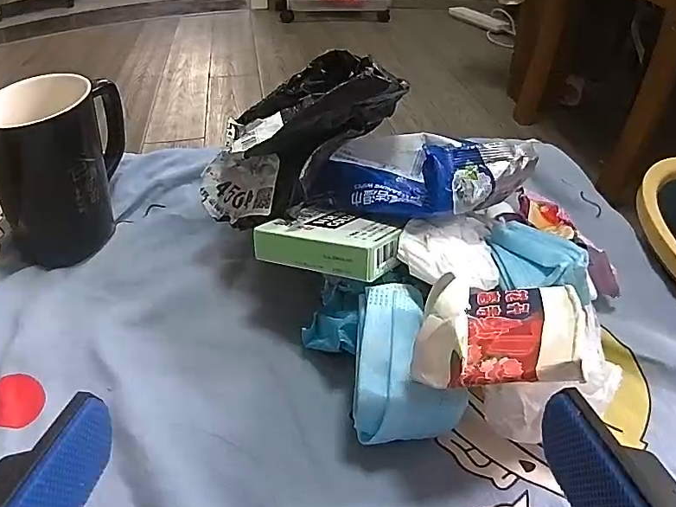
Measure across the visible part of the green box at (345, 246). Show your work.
Real span ~ 7.6 cm
Edges: (257, 228), (397, 258)
Span in pixels = sqrt((397 - 257)**2 + (258 - 228)**2) = 143 px
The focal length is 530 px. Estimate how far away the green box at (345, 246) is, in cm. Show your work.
Depth = focal length * real span / span in pixels = 530 * 7.6 / 143 = 28.2 cm
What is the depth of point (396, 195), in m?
0.290
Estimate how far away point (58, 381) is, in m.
0.264
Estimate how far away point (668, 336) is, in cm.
29.9
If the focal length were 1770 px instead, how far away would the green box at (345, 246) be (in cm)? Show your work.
Depth = focal length * real span / span in pixels = 1770 * 7.6 / 143 = 94.1 cm
